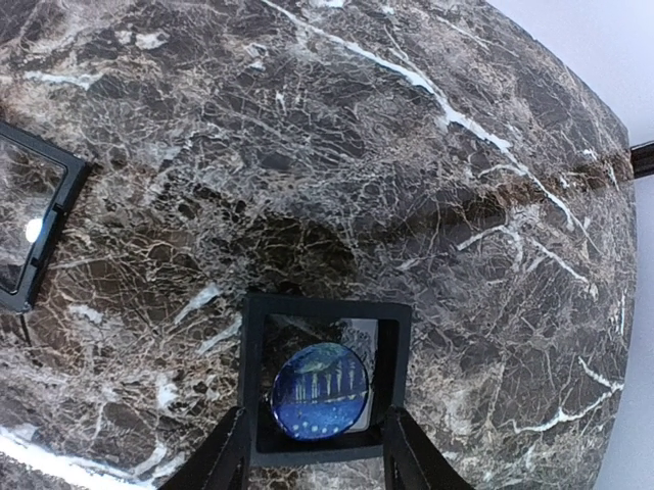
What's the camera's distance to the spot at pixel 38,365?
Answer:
11.0 centimeters
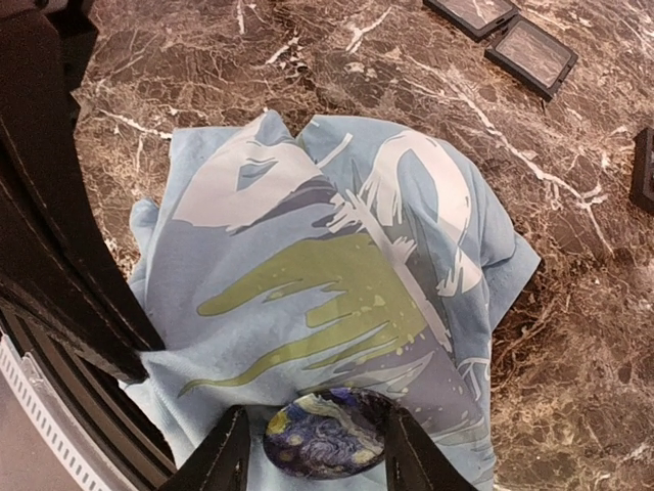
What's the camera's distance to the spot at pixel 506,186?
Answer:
22.6 centimeters
